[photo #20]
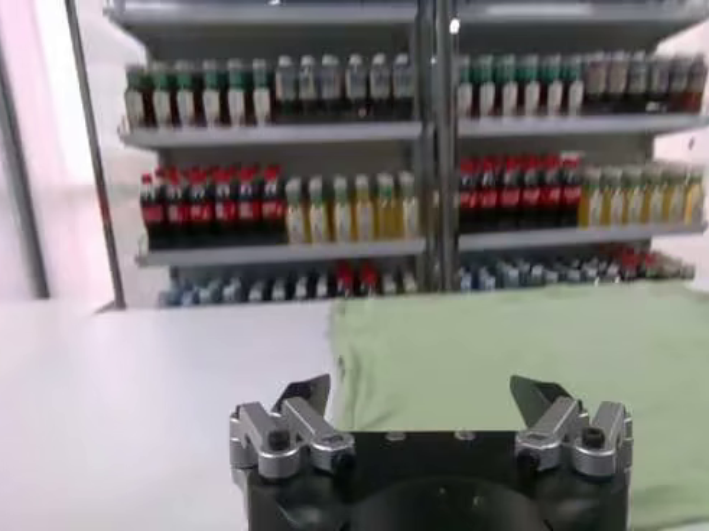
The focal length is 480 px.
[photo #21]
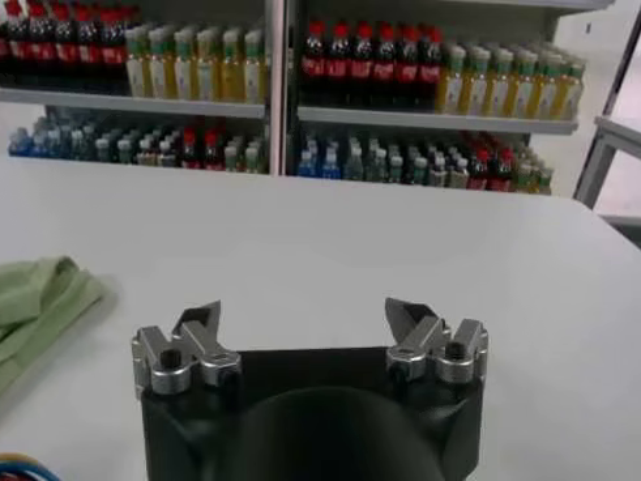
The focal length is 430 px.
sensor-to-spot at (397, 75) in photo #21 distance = 51.3 inches.
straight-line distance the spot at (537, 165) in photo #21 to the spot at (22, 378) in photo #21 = 58.5 inches.
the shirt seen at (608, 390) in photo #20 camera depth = 15.4 inches.
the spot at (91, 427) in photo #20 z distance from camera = 15.6 inches.
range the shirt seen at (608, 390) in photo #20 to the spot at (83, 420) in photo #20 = 17.4 inches.
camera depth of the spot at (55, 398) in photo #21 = 10.1 inches.
